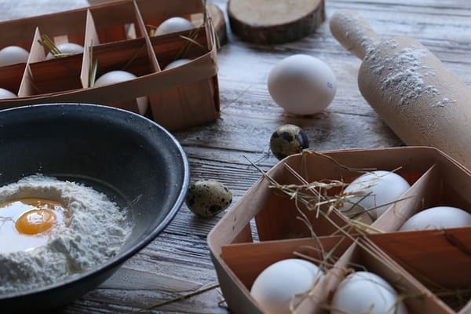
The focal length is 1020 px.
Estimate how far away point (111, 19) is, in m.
0.998
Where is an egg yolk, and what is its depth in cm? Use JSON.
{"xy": [35, 221], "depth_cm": 76.6}
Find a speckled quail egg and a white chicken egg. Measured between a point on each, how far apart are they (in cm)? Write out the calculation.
Speckled quail egg: pixel (208, 198), depth ≈ 80.7 cm
White chicken egg: pixel (373, 195), depth ≈ 73.1 cm
Offset across the image ≈ 12.0 cm
Depth offset = 80.7 - 73.1 = 7.6 cm
Straight-line distance = √(offset across the image² + depth offset²) = √(12.0² + 7.6²) = 14.2 cm
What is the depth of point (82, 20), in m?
0.987
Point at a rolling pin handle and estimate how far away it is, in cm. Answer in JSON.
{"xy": [353, 32], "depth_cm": 97.1}
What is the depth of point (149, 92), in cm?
87.9
